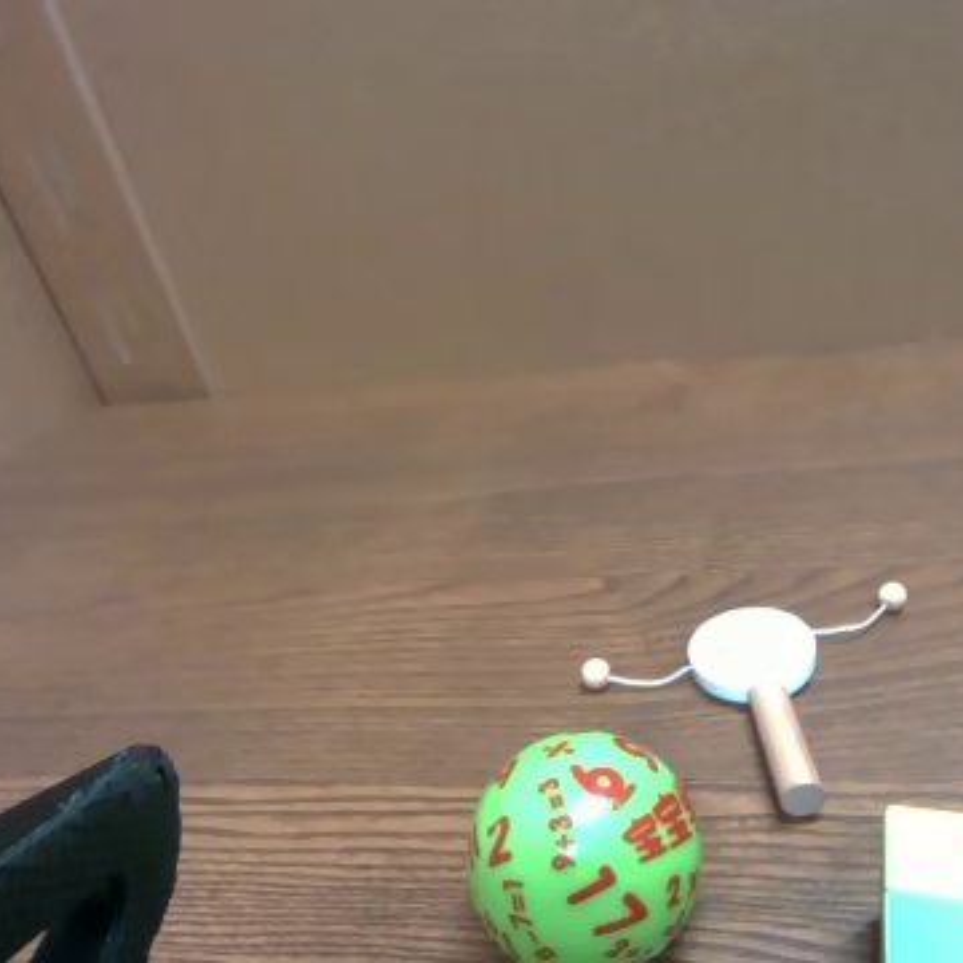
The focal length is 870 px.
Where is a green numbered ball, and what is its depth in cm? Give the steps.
Position in the image: (589, 846)
Edges: (469, 847), (702, 847)
Apparent size = 702 - 469 = 233 px
Real size ≈ 6.2 cm
Distance = focal length · real size / apparent size = 870 · 6.2 / 233 = 23.2 cm
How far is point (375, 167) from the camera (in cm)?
56.2
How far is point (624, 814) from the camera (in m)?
0.223
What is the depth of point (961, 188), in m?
0.535
